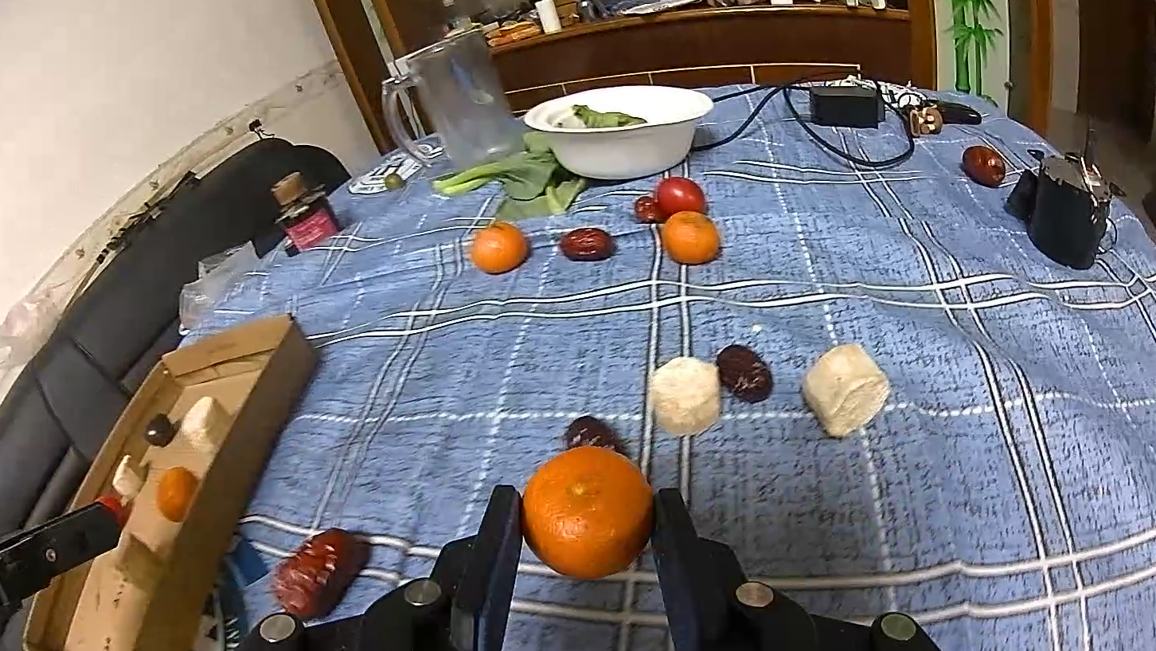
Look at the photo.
On the screen, to get to the orange tangerine, which vertical direction does the tomato located at (681,194) need to take? Down.
What depth direction, closer to the camera or farther from it, takes the orange tangerine to the tomato located at (681,194)? Farther.
From the white bowl located at (630,139) to the orange tangerine located at (587,511): what is the 3D move in camera-relative left/right, up/down and forward/back? Roughly is fine. Left 33 mm / down 196 mm / back 212 mm.
The small pink jar is the destination. Which way should the orange tangerine be pushed: left or right? Left.
in the photo, does the orange tangerine have to go down or up to get to the small pink jar? Up.
What horizontal direction, left or right, takes the small pink jar to the tomato located at (681,194) in this picture? Right.
Is the orange tangerine narrow enough to fit between the fingers when they open to 60 mm? Return a boolean. True
